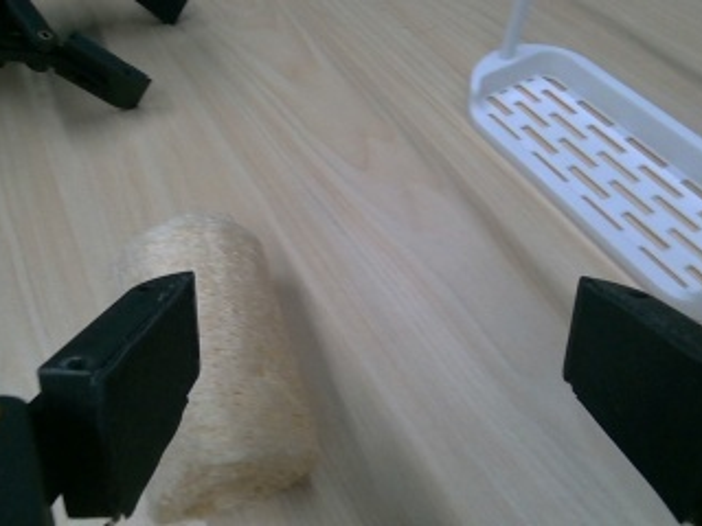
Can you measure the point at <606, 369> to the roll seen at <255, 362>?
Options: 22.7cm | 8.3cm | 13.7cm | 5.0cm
8.3cm
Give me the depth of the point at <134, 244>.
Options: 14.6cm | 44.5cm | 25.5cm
14.6cm
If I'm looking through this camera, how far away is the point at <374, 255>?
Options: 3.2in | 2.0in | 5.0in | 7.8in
7.8in
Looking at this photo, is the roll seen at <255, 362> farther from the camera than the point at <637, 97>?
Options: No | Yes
No
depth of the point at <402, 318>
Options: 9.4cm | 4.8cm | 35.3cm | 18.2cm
18.2cm
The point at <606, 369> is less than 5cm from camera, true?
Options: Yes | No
No
